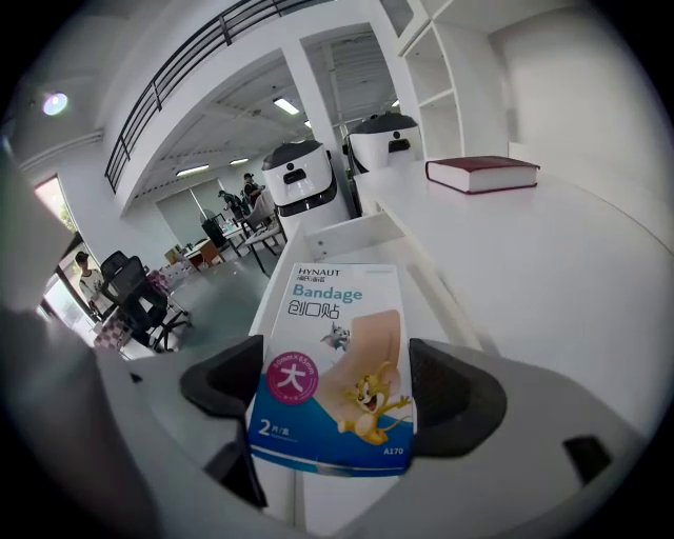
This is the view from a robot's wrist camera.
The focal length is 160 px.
Please report the distance between the lens and the point at (326, 117).
A: 62.1 cm
B: 90.0 cm
C: 130.4 cm
C
What's the camera's distance to the point at (202, 323)?
A: 213.2 cm
B: 138.8 cm
B
the depth at the point at (409, 233)?
A: 18.6 cm
B: 29.4 cm
A
Report the depth value at the point at (322, 178).
A: 51.7 cm
B: 233.3 cm
C: 109.8 cm
D: 495.9 cm
C
Tell me how far into the scene the point at (313, 230) sits, measured from the camera.
A: 41.8 cm
B: 222.9 cm
C: 73.1 cm
D: 127.6 cm
D
Can you tell me whether the point at (441, 131) or the point at (476, 199) is closer to the camera?
A: the point at (476, 199)
B: the point at (441, 131)
A
What distance is there between the point at (326, 117) and the point at (441, 131)?
A: 64.7 cm
B: 134.9 cm
C: 31.1 cm
B
Measure the point at (409, 233) to the point at (313, 230), straight line.
A: 71.3 cm
B: 115.1 cm
C: 300.3 cm
D: 185.9 cm
B
